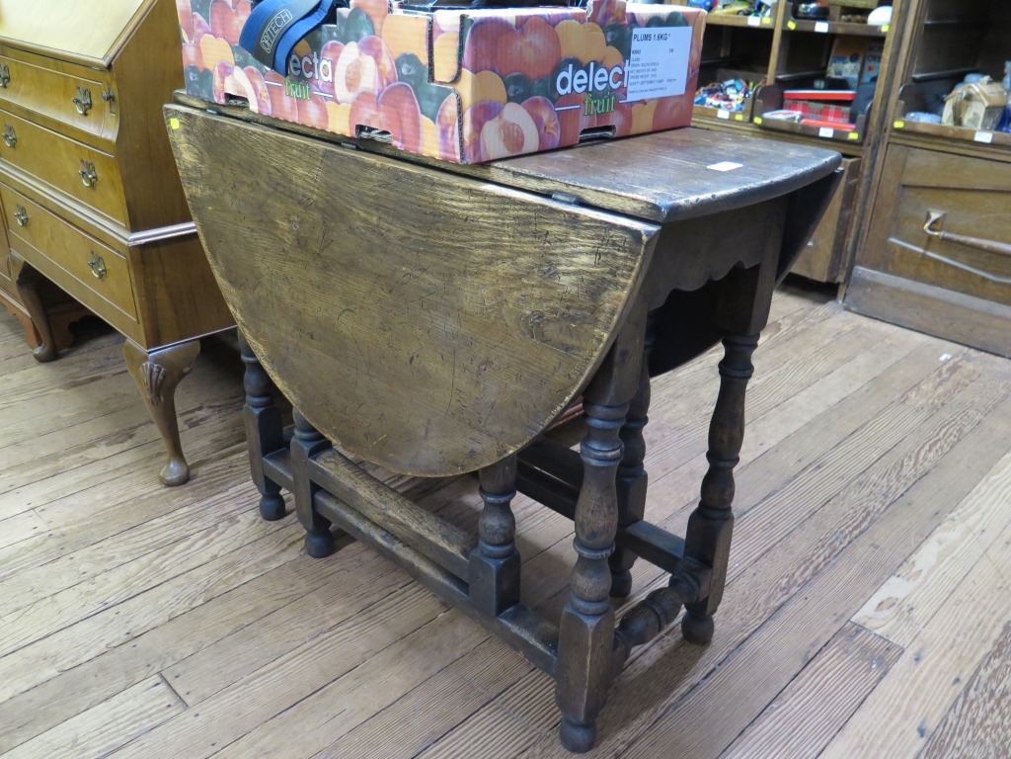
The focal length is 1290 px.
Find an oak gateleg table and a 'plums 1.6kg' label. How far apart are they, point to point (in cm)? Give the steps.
Oak gateleg table: pixel (500, 351), depth ≈ 161.5 cm
'plums 1.6kg' label: pixel (659, 61), depth ≈ 175.1 cm
Difference in the image plane ≈ 45.1 cm
Depth difference = 175.1 - 161.5 = 13.6 cm
Straight-line distance = √(difference in the image plane² + depth difference²) = √(45.1² + 13.6²) = 47.1 cm
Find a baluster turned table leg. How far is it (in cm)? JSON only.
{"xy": [594, 542], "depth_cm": 168.7}
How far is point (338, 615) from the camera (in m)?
2.051
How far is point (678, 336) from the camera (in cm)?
192.2
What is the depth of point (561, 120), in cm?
165.4
